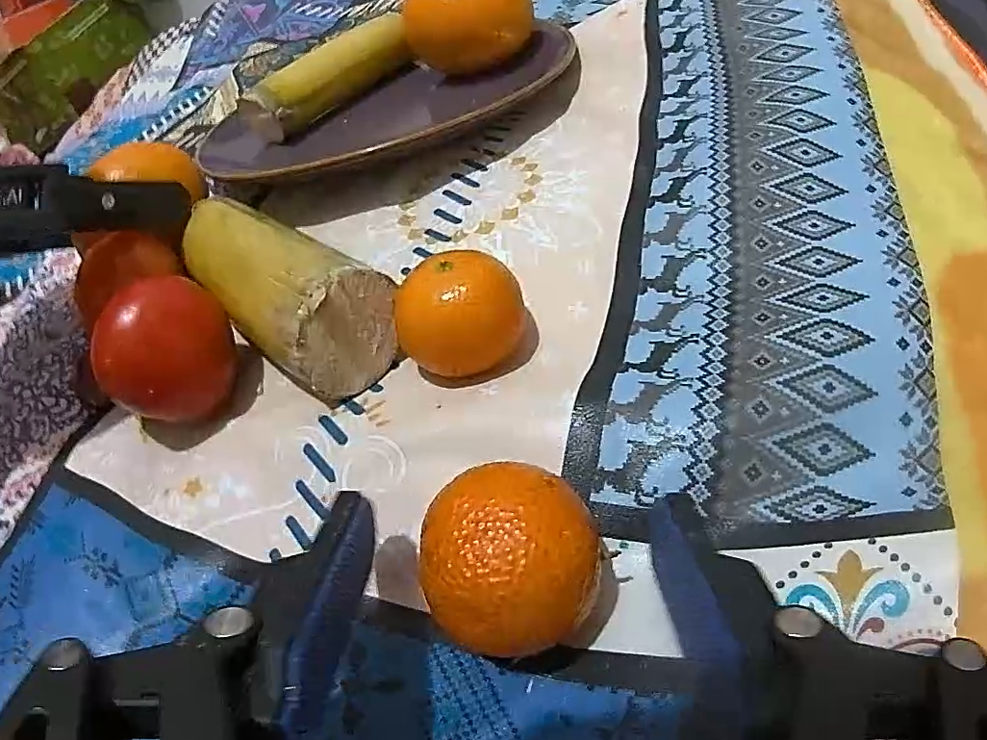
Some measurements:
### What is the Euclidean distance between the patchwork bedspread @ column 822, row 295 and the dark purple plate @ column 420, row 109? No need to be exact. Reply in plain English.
Around 20 cm, point to point.

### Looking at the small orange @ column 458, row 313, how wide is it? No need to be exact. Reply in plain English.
Roughly 3 cm.

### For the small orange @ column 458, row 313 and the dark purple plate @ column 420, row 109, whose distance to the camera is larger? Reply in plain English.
The dark purple plate sits farther back.

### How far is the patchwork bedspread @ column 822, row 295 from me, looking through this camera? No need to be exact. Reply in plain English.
It's about 14 cm away.

